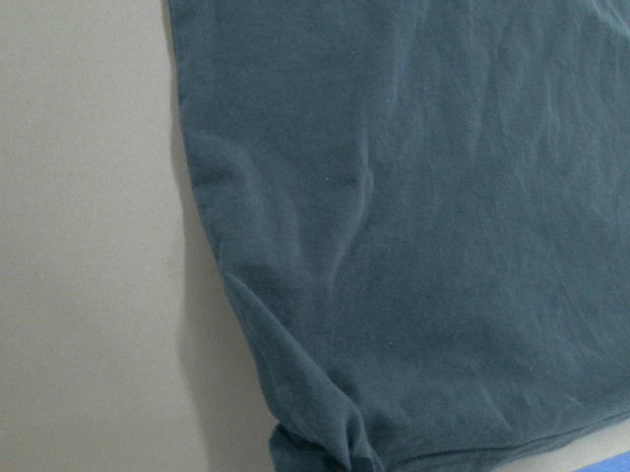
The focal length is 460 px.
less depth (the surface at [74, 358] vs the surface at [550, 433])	The surface at [74, 358]
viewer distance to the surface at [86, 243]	18.2 cm
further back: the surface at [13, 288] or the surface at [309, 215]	The surface at [309, 215]
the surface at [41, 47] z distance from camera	19.3 cm
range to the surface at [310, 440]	17.0 cm
